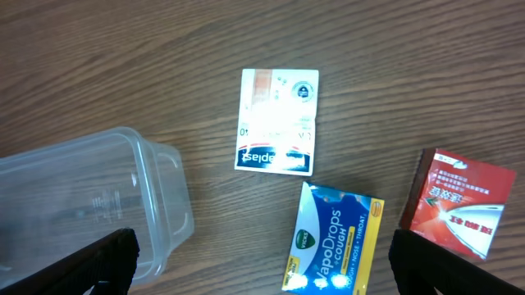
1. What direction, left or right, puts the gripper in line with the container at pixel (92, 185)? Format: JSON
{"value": "left"}
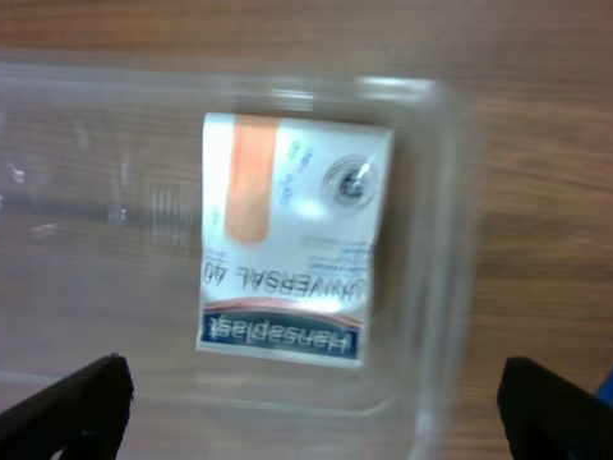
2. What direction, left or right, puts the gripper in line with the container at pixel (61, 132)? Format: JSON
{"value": "left"}
